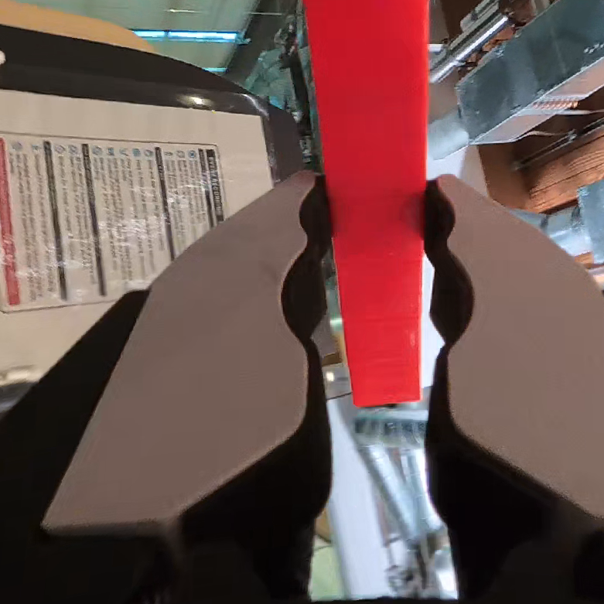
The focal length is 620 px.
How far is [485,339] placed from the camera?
8.4cm

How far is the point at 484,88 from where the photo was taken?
2.614m

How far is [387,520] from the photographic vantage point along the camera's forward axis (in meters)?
4.338

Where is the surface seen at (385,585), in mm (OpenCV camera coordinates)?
(610, 1776, 4308)

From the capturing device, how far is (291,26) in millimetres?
4414

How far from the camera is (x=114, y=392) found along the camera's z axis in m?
0.084

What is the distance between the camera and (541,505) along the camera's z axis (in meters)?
0.066

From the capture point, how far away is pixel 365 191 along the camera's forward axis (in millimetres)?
121

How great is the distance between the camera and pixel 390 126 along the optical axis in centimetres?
10.9

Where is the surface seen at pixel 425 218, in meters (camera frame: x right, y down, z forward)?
(0.027, -0.018, 0.124)

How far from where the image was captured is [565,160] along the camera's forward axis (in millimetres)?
3146
